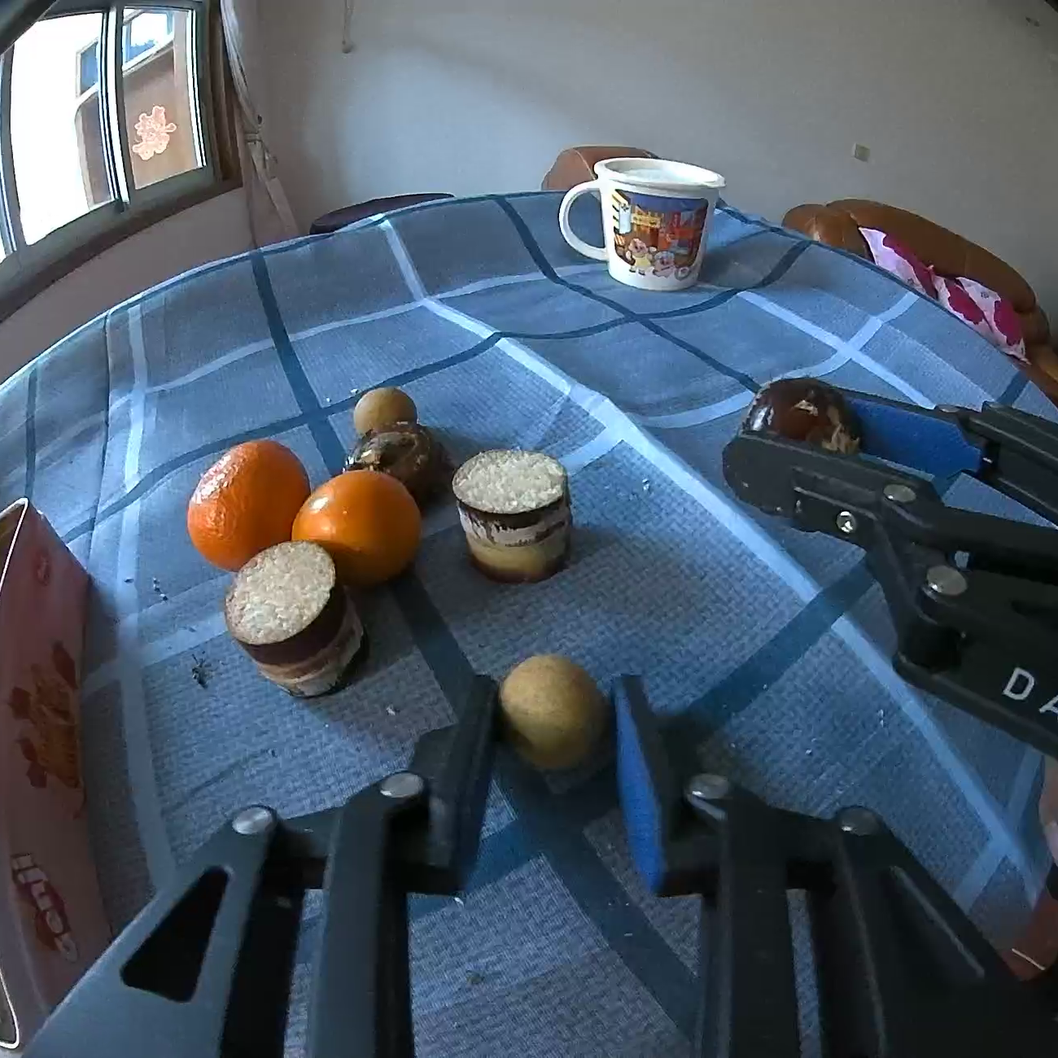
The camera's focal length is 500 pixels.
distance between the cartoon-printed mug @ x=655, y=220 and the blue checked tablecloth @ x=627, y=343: 12 cm
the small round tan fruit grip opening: 2 cm
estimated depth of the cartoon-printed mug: 28 cm
